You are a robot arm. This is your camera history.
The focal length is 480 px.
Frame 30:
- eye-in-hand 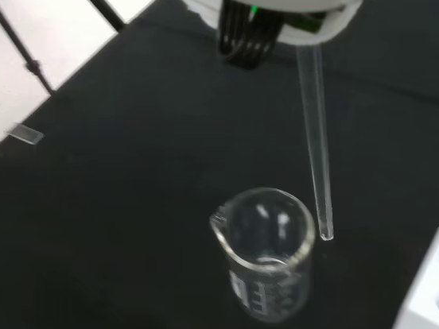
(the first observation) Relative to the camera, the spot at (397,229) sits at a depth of 44.8 centimetres.
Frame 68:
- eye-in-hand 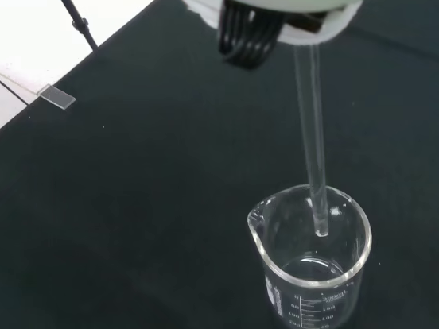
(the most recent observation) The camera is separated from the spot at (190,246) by 40.5 centimetres.
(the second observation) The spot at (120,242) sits 41.7 centimetres from the camera.
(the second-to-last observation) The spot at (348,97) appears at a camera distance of 56.5 centimetres.
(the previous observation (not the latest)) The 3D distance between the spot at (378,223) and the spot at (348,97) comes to 17.5 centimetres.
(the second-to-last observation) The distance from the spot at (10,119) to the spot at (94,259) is 140.4 centimetres.
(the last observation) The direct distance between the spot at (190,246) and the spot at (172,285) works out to 3.5 centimetres.
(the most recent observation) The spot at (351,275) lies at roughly 27.0 centimetres from the camera.
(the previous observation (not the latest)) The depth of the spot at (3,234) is 49.6 centimetres.
